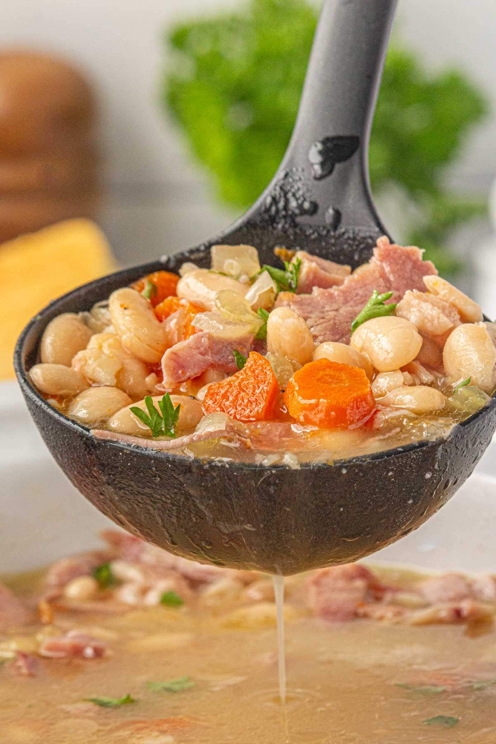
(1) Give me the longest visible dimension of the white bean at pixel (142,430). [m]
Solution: 0.018
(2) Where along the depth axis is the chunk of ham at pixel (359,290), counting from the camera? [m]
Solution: 0.310
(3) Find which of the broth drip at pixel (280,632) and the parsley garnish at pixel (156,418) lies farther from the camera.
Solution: broth drip
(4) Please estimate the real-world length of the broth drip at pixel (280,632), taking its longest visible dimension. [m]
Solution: 0.029
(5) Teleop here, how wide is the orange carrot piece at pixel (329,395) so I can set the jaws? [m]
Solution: 0.017
